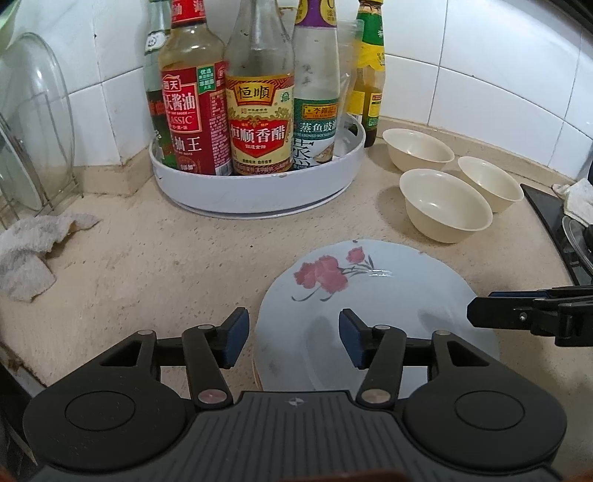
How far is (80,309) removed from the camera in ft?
0.68

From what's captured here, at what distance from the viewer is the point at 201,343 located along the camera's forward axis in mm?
88

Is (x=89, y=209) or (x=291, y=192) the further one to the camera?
(x=89, y=209)

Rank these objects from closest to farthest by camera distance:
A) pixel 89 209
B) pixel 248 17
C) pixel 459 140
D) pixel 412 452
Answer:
pixel 412 452, pixel 248 17, pixel 89 209, pixel 459 140

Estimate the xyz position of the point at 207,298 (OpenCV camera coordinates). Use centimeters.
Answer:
(-7.6, 4.1, 22.8)

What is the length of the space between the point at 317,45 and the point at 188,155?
169 mm

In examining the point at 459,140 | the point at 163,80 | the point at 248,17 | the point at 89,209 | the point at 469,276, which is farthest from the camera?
the point at 459,140

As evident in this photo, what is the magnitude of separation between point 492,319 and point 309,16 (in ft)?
0.95

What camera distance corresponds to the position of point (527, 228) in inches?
12.43

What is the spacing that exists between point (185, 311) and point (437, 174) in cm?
32.3

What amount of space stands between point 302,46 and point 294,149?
0.12 metres

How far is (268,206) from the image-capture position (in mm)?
285

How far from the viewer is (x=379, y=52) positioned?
32.6cm

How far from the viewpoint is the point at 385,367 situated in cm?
7.3

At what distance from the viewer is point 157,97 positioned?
0.808 feet

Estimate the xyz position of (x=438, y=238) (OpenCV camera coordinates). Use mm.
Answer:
(153, -13, 271)

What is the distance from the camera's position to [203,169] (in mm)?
263

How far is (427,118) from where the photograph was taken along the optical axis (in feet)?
1.47

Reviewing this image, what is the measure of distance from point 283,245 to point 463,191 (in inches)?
9.24

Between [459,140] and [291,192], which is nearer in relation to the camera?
[291,192]

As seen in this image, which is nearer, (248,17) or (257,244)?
(248,17)

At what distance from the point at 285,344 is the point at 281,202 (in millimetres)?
159

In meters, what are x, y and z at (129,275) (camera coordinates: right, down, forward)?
(-0.166, 0.025, 0.241)
